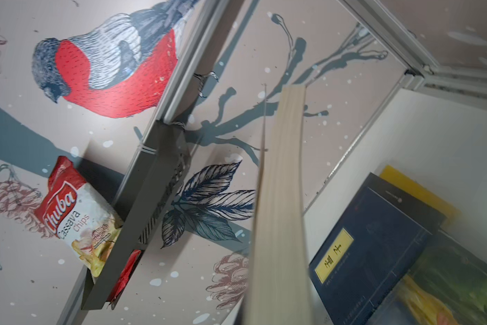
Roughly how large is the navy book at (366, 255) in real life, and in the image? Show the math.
Real span ≈ 20.9 cm
Edge pixels: (328, 313), (408, 194)
Apparent span = √((408 − 328)² + (313 − 194)²) = 143 px
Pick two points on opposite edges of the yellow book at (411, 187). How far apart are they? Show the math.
Real span ≈ 13.6 cm
Edge pixels: (385, 166), (453, 220)
Apparent span = √((453 − 385)² + (220 − 166)²) = 87 px
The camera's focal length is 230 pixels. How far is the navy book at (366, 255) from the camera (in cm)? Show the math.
Distance = focal length × real span / apparent span = 230 × 20.9 / 143 = 33.6 cm
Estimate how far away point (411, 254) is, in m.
0.297
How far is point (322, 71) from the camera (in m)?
0.535
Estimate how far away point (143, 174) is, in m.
0.510
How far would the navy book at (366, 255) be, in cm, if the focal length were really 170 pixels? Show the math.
Distance = focal length × real span / apparent span = 170 × 20.9 / 143 = 24.8 cm
